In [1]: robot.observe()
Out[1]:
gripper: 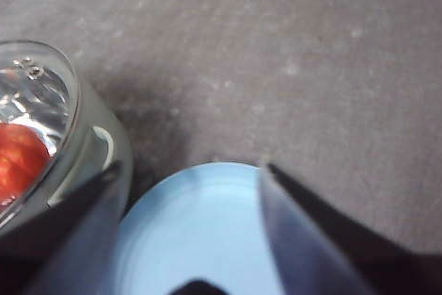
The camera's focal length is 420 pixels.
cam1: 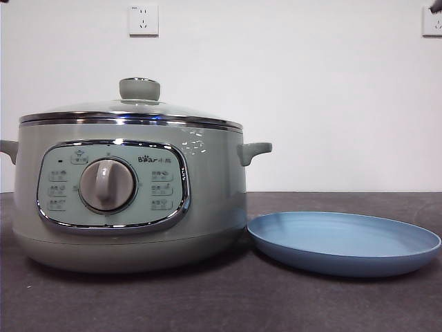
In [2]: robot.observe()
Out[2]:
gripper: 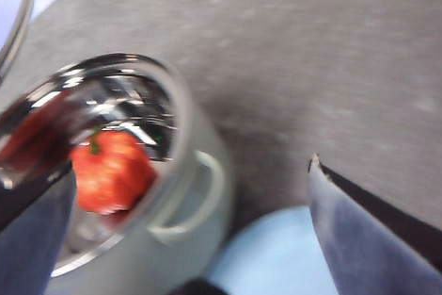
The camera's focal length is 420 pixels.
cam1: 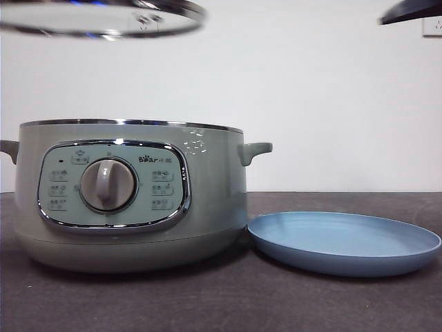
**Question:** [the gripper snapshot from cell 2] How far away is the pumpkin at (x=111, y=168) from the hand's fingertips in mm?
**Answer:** ~276mm.

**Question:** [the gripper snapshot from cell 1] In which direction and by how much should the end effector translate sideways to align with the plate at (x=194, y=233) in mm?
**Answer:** 3mm right.

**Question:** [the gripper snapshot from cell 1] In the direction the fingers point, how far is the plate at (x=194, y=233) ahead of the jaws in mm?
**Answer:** ~207mm.

